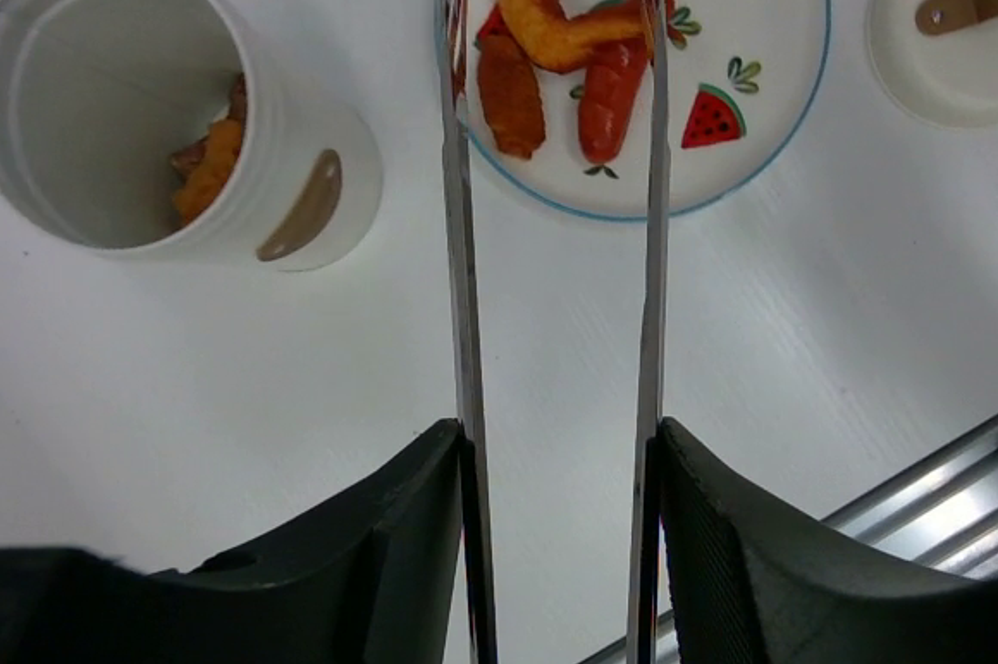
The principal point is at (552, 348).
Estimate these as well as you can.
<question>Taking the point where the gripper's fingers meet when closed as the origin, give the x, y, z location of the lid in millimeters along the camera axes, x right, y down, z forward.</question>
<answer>[212, -183, 181]</answer>
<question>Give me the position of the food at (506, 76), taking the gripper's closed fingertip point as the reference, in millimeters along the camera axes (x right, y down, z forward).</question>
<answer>[-25, -161, 200]</answer>
